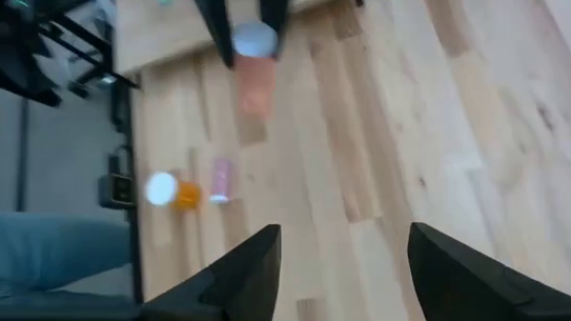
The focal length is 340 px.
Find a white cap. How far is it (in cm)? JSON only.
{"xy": [163, 183], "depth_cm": 44.9}
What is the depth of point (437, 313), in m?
0.085
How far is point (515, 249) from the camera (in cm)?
37.5
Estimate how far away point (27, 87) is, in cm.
142.1
